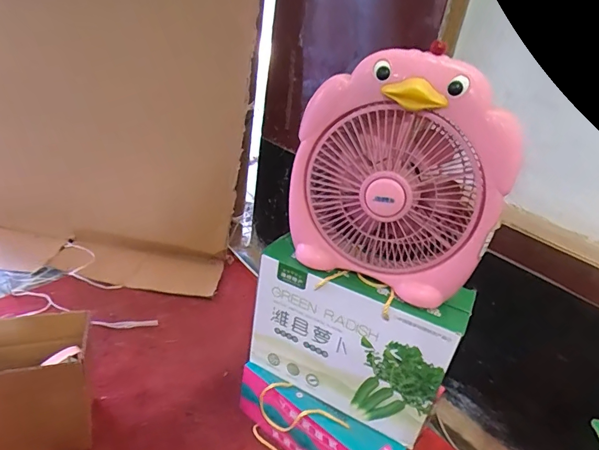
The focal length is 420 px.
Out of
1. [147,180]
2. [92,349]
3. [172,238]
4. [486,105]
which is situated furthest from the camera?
[172,238]

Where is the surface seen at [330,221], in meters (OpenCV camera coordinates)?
(0.051, -0.006, 0.701)

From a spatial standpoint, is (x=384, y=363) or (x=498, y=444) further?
(x=498, y=444)

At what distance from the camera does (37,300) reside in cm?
109.7

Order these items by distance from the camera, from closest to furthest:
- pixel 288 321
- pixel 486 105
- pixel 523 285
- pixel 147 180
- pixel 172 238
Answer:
pixel 486 105 → pixel 288 321 → pixel 523 285 → pixel 147 180 → pixel 172 238

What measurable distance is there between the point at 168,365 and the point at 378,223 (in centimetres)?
68.7

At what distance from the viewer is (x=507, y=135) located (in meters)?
0.576

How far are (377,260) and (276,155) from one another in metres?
0.667

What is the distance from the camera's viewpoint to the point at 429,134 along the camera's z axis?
1.953 ft

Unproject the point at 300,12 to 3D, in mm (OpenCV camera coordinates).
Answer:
(2, -541, 1066)

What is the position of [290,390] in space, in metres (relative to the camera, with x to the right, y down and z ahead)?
(-0.017, 0.324, 0.818)

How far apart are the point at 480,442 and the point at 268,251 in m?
0.641

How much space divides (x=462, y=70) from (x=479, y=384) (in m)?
0.678

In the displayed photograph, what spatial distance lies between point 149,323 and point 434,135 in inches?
35.04

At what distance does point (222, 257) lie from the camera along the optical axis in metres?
1.328

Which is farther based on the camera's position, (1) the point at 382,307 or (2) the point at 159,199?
(2) the point at 159,199

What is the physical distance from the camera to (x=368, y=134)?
2.104 feet

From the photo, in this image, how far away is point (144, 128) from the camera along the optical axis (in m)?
0.840

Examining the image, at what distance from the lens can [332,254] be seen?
28.58 inches

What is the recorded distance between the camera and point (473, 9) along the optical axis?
0.821m

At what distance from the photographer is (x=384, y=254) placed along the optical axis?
68.5 cm

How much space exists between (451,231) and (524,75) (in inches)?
15.77

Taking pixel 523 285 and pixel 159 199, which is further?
pixel 159 199
